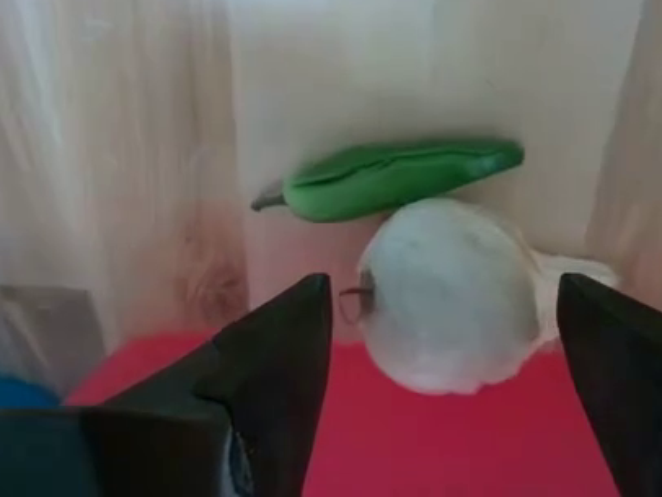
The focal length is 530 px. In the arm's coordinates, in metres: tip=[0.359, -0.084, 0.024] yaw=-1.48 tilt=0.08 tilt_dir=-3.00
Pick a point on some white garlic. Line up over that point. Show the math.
White garlic: pixel (450, 294)
Spot straight below the gripper: (445, 301)
Gap right in the picture ≈ 0.000 m
Gap up in the picture ≈ 0.004 m
Picture right, in the arm's axes = (cos(yaw), sin(yaw)) = (cos(-1.48), sin(-1.48)) = (0.091, -0.996)
Picture up, in the arm's axes = (-sin(yaw), cos(yaw)) = (0.996, 0.091)
Move = gap right × picture right + gap up × picture up = 0.000 × (0.091, -0.996) + 0.004 × (0.996, 0.091) = (0.004, 0.000) m
New position = tip + move = (0.359, -0.084) + (0.004, 0.000) = (0.363, -0.084) m
Length of the move = √(0.004² + 0.000²) = 0.004 m
Lined up before the move (within 0.02 m)? 0.004 < 0.02, so yes
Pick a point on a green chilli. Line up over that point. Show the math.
Green chilli: pixel (392, 176)
Spot straight below the gripper: (445, 301)
Gap right in the picture ≈ -0.011 m
Gap up in the picture ≈ 0.022 m
Picture right, in the arm's axes = (cos(yaw), sin(yaw)) = (cos(-1.48), sin(-1.48)) = (0.091, -0.996)
Picture up, in the arm's axes = (-sin(yaw), cos(yaw)) = (0.996, 0.091)
Move = gap right × picture right + gap up × picture up = -0.011 × (0.091, -0.996) + 0.022 × (0.996, 0.091) = (0.021, 0.013) m
New position = tip + move = (0.359, -0.084) + (0.021, 0.013) = (0.380, -0.071) m
Length of the move = √(0.021² + 0.013²) = 0.025 m
Lined up before the move (within 0.02 m)? 0.025 ≥ 0.02, so no
